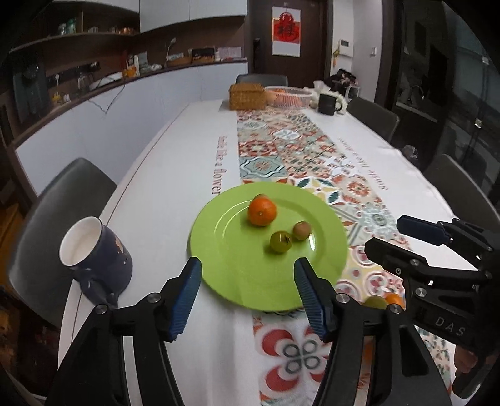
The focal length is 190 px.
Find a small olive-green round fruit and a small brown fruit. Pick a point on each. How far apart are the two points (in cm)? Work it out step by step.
Small olive-green round fruit: at (280, 241), depth: about 23.6 cm
Small brown fruit: at (302, 230), depth: about 25.2 cm
Offset in the image plane: about 3.4 cm
Depth offset = 25.2 - 23.6 = 1.6 cm
Distance = sqrt(offset in the image plane^2 + depth offset^2) = sqrt(3.4^2 + 1.6^2) = 3.8 cm
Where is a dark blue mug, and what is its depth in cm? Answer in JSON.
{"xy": [97, 250], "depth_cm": 16.1}
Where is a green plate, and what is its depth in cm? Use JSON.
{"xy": [225, 269], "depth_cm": 22.6}
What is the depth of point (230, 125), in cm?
61.0
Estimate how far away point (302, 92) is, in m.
0.869
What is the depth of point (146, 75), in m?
1.150
